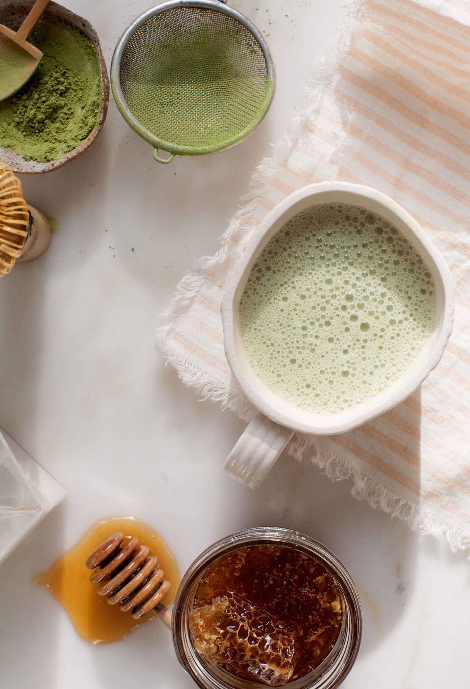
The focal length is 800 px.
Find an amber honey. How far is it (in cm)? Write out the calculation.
Position in the image: (267, 614)
Edge pixels: (191, 614), (341, 614)
Apparent span = 341 − 191 = 150 px
Real span ≈ 7.2 cm
Distance from the camera = focal length × real span ÷ apparent span = 800 × 7.2 ÷ 150 = 38.4 cm
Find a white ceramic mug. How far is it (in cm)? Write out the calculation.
Position in the image: (281, 409)
Edge pixels: (248, 483), (390, 198)
Apparent span = √((390 − 248)² + (483 − 198)²) = 318 px
Real span ≈ 13.4 cm
Distance from the camera = focal length × real span ÷ apparent span = 800 × 13.4 ÷ 318 = 33.7 cm
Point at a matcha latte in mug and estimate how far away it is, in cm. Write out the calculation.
Position in the image: (331, 317)
Edge pixels: (248, 484), (389, 199)
Apparent span = √((389 − 248)² + (484 − 199)²) = 318 px
Real span ≈ 13.8 cm
Distance from the camera = focal length × real span ÷ apparent span = 800 × 13.8 ÷ 318 = 34.7 cm
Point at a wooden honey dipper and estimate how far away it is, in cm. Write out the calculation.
Position in the image: (130, 577)
Edge pixels: (101, 543), (170, 626)
Apparent span = √((170 − 101)² + (626 − 543)²) = 108 px
Real span ≈ 5.3 cm
Distance from the camera = focal length × real span ÷ apparent span = 800 × 5.3 ÷ 108 = 39.3 cm
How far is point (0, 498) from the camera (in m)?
0.392
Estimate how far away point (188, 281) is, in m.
0.400
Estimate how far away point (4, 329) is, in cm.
42.0
